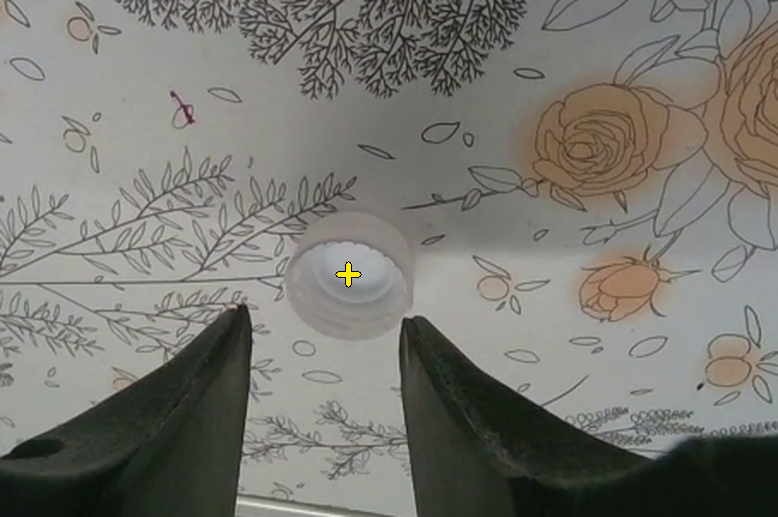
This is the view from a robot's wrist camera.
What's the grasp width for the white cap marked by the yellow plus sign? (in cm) 3.2 centimeters
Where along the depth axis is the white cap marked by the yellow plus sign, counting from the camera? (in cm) 16.9 centimeters
